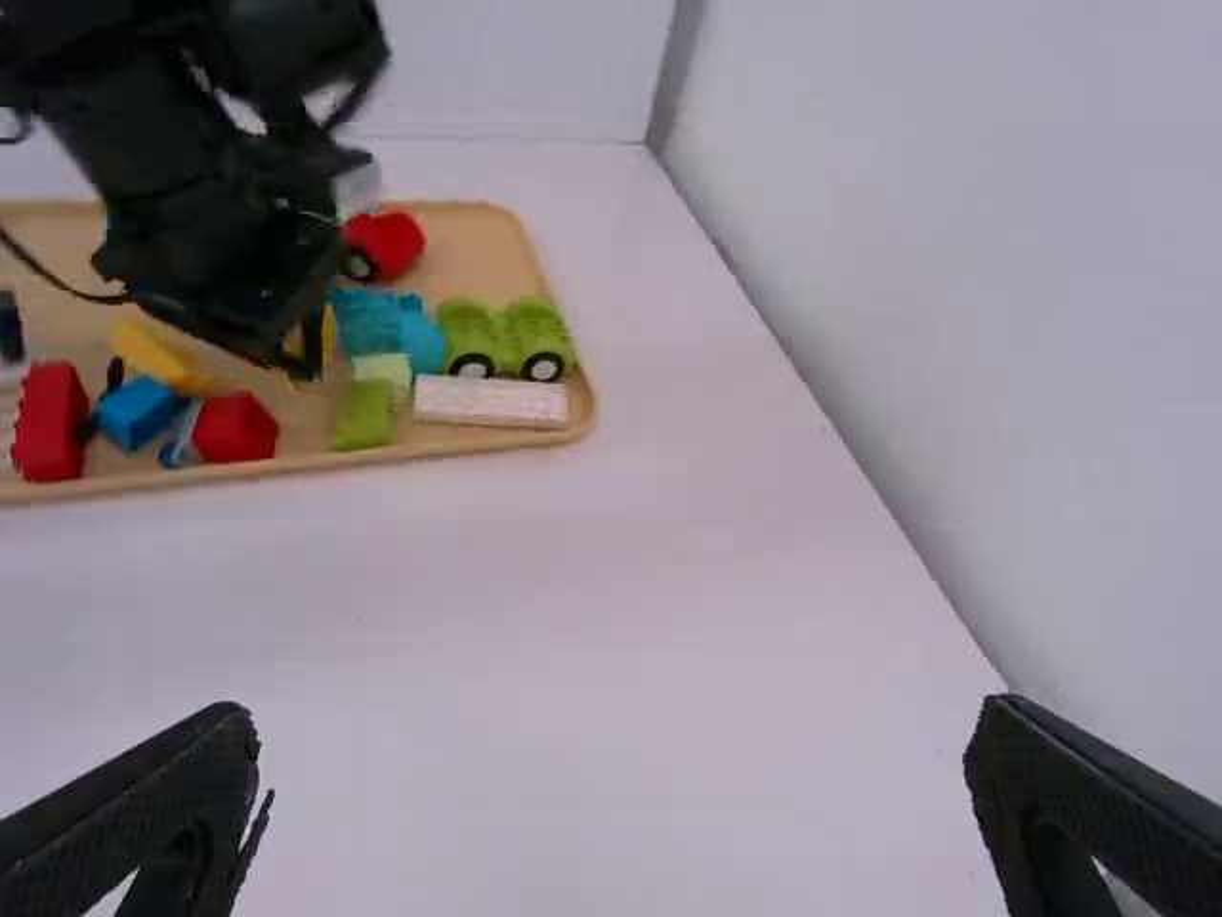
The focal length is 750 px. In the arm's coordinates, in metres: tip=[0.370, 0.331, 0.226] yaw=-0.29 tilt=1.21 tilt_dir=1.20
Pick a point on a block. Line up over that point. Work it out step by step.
Block: pixel (447, 400)
Going straight down, the gripper lands: below the image
Offset right in the image ~ -0.056 m
Offset up in the image ~ 0.310 m
Image right, in the arm's axes = (cos(yaw), sin(yaw)) = (cos(-0.29), sin(-0.29)) = (0.958, -0.286)
Image up, in the arm's axes = (-sin(yaw), cos(yaw)) = (0.286, 0.958)
Move = offset right * image right + offset up * image up = -0.056 * (0.958, -0.286) + 0.310 * (0.286, 0.958) = (0.035, 0.313) m
Goal = tip + move = (0.370, 0.331) + (0.035, 0.313) = (0.405, 0.644) m
Distance to move = sqrt(0.035**2 + 0.313**2) = 0.315 m
Lined up before moving (within 0.02 m)? 0.315 >= 0.02, so no
